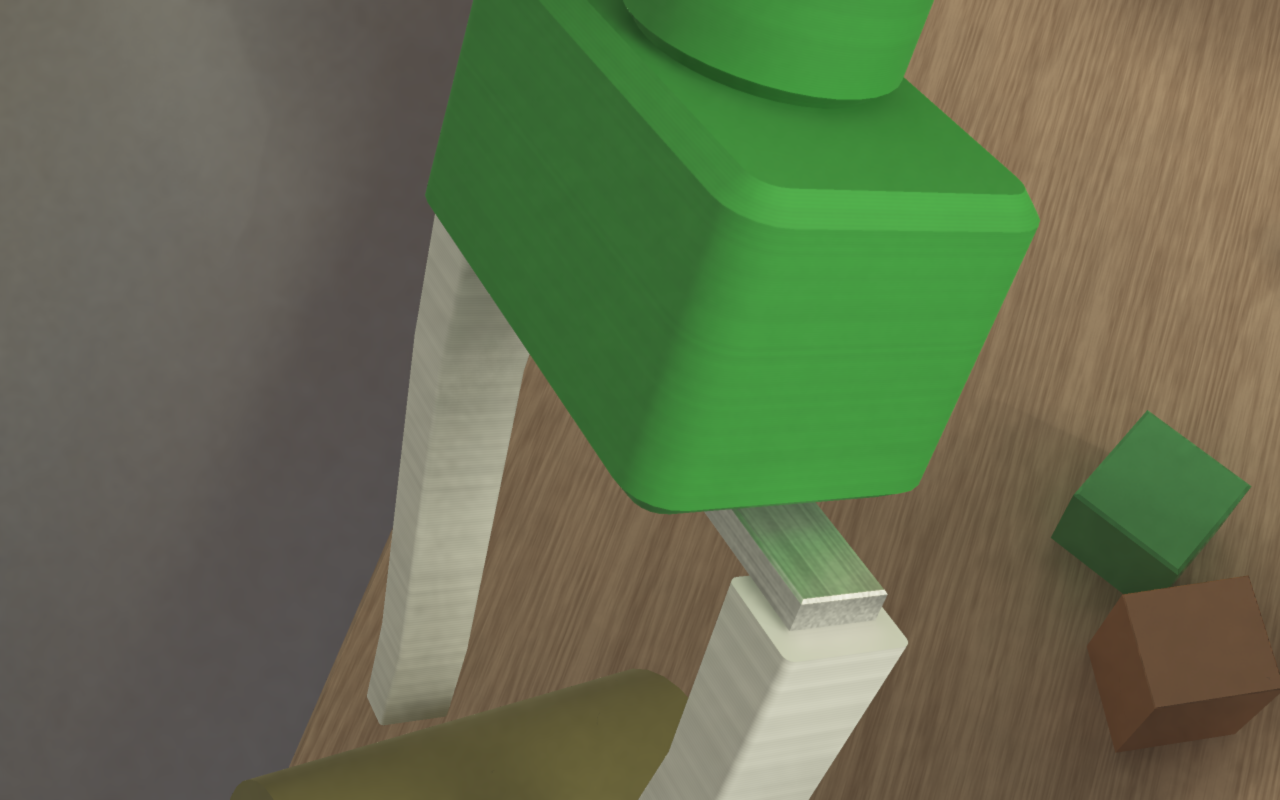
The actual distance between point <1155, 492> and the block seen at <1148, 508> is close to 0.7 centimeters.
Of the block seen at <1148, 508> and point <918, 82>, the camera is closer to the block seen at <1148, 508>.
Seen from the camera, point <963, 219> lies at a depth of 23.7 centimeters.
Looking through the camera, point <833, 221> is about 22.6 centimeters away.
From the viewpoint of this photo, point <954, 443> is 68.8 centimeters away.
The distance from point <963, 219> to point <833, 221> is 2.2 centimeters.
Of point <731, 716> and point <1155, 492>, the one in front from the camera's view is point <731, 716>.
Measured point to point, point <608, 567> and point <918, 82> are 25.6 centimeters apart.
